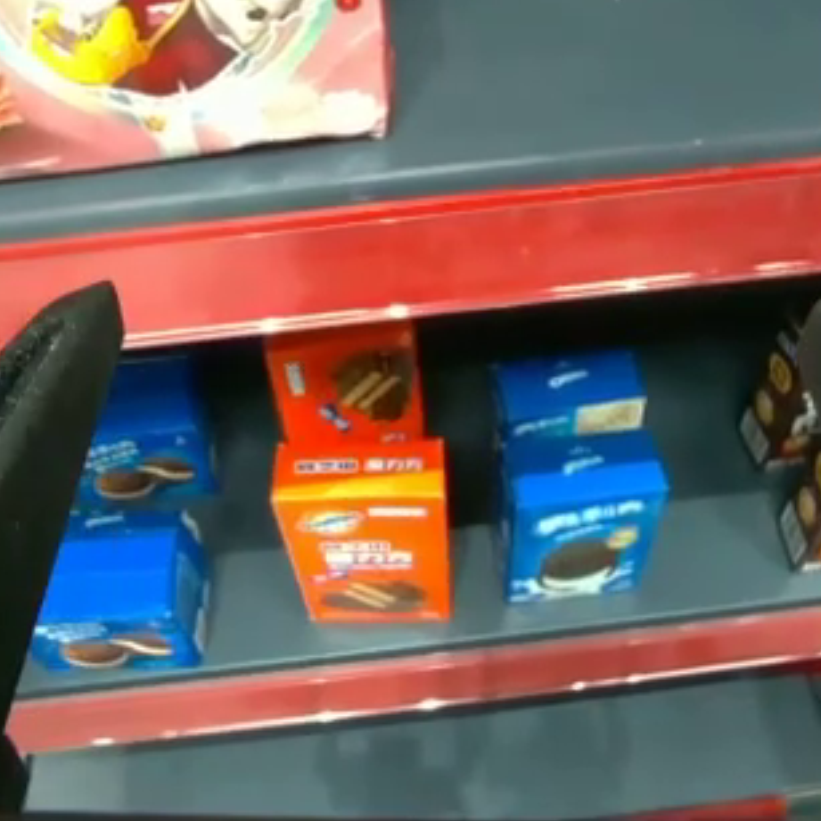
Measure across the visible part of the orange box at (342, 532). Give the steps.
Physical size: about 9.5 cm
Opposite edges: (285, 535), (448, 529)
Apparent size = sqrt((448 - 285)^2 + (535 - 529)^2) = 163 px
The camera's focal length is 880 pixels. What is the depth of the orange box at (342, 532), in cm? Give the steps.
Distance = focal length * physical size / apparent size = 880 * 9.5 / 163 = 51.3 cm
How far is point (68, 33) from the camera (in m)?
0.254
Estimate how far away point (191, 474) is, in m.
0.649
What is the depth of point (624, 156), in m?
0.291
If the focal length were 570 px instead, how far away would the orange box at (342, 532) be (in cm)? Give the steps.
Distance = focal length * physical size / apparent size = 570 * 9.5 / 163 = 33.2 cm
